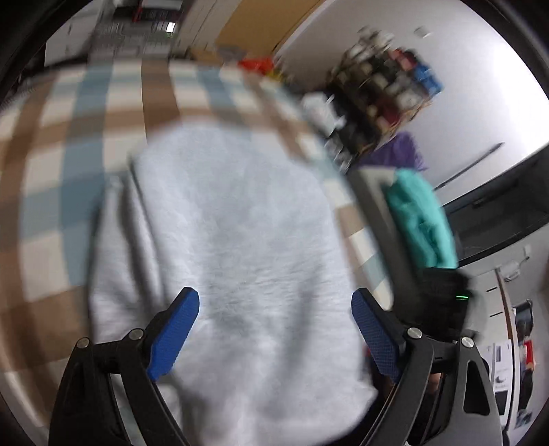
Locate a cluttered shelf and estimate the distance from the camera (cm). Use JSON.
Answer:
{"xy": [384, 96], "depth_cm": 97.4}

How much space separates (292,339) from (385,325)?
4.86 inches

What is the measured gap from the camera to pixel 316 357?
0.177m

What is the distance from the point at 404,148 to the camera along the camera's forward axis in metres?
1.032

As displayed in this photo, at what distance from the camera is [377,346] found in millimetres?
75

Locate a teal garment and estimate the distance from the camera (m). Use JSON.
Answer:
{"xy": [422, 219], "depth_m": 0.413}

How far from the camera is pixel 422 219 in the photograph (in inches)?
16.23

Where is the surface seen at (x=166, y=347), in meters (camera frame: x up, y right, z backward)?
(-0.046, -0.045, -0.072)

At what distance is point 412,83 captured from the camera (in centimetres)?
81.2

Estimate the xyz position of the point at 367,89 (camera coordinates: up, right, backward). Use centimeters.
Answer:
(94.0, 58.9, -102.5)

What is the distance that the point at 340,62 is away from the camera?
1.050 m

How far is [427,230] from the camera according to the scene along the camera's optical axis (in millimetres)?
407

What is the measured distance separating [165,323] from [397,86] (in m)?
1.468

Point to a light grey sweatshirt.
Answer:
[237, 240]

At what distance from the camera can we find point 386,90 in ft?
3.103
